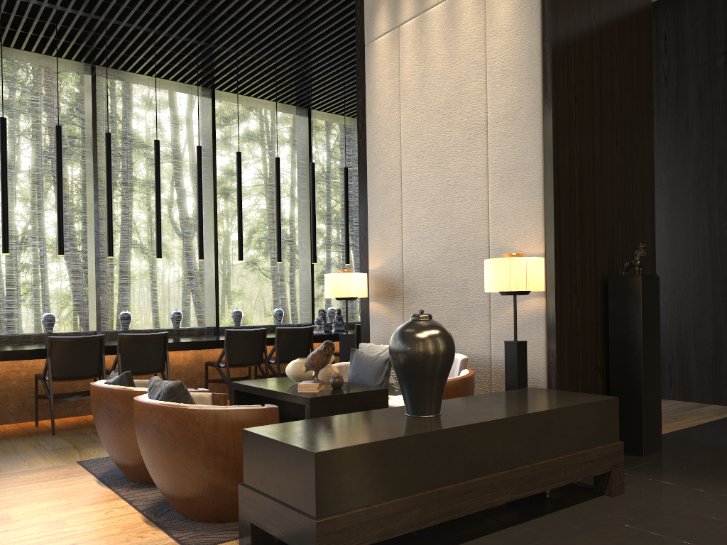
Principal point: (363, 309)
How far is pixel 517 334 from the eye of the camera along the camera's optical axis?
4.34 m

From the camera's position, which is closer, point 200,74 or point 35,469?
point 35,469

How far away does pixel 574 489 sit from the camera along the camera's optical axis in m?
3.46

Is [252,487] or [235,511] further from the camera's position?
[235,511]

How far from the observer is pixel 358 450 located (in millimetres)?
2341

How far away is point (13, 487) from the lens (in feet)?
12.2

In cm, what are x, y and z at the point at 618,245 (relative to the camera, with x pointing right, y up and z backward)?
(182, 46, -451)

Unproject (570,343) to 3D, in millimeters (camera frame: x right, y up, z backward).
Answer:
(1370, -226, -4161)

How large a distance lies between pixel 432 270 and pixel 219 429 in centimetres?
259

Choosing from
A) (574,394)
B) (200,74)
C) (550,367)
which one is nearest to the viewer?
(574,394)

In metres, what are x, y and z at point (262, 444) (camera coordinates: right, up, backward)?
(-0.41, -0.55, -2.54)

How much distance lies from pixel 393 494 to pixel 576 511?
117cm

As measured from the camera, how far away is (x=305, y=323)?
9.23 metres

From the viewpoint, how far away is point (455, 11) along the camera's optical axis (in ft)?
15.6

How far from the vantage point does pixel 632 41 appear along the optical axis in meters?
4.64

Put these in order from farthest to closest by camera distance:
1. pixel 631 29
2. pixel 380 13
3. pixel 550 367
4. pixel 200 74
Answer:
pixel 200 74
pixel 380 13
pixel 631 29
pixel 550 367

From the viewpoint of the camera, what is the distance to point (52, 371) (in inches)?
212

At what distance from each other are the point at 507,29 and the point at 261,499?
3565 millimetres

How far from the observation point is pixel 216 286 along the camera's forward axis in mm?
8324

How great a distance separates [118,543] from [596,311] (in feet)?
10.8

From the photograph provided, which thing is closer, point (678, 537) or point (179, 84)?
point (678, 537)

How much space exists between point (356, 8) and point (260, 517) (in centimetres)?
481

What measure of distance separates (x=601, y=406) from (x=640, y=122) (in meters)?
2.51
